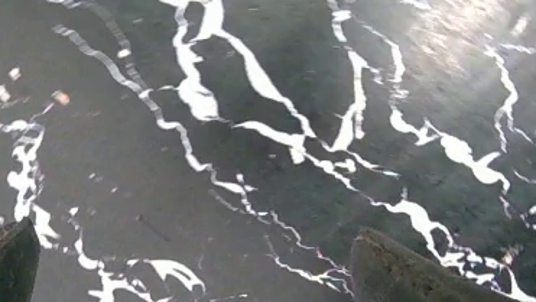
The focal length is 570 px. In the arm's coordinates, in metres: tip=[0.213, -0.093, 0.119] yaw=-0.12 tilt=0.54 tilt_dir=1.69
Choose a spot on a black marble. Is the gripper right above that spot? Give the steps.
Black marble: pixel (210, 45)
Going straight down, the gripper lands at: (230, 125)
Error right in the picture: about -0.009 m
Error up in the picture: about 0.034 m
Picture right, in the arm's axes = (cos(yaw), sin(yaw)) = (cos(-0.12), sin(-0.12)) = (0.993, -0.120)
Picture up, in the arm's axes = (-sin(yaw), cos(yaw)) = (0.120, 0.993)
Move = error right * picture right + error up * picture up = -0.009 * (0.993, -0.120) + 0.034 * (0.120, 0.993) = (-0.005, 0.035) m
Target = tip + move = (0.213, -0.093) + (-0.005, 0.035) = (0.208, -0.058) m
Length of the move = sqrt((-0.005)^2 + 0.035^2) = 0.035 m
Lined up (within 0.02 m)? 0.035 >= 0.02, so no
